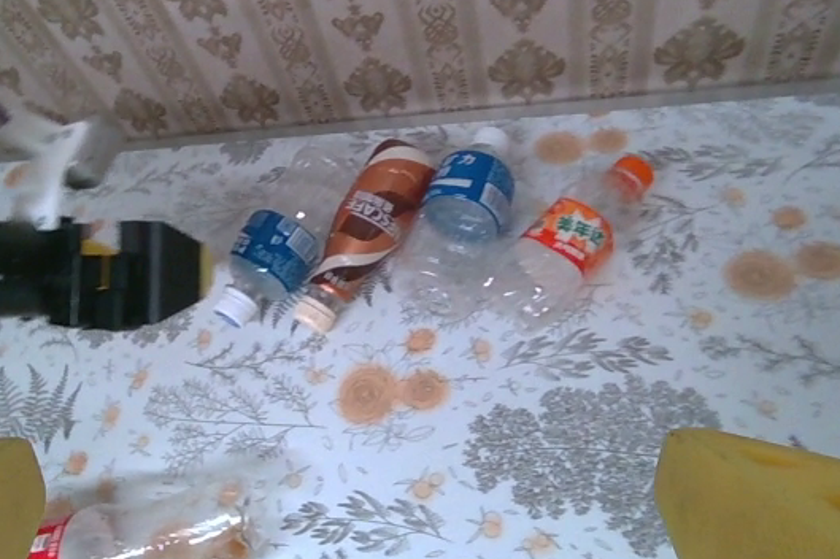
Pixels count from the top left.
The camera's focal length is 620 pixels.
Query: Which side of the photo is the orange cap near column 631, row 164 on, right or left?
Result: right
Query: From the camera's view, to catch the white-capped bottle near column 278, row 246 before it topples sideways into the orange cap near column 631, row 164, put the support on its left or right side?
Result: right
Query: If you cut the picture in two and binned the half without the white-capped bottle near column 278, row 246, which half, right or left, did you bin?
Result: right
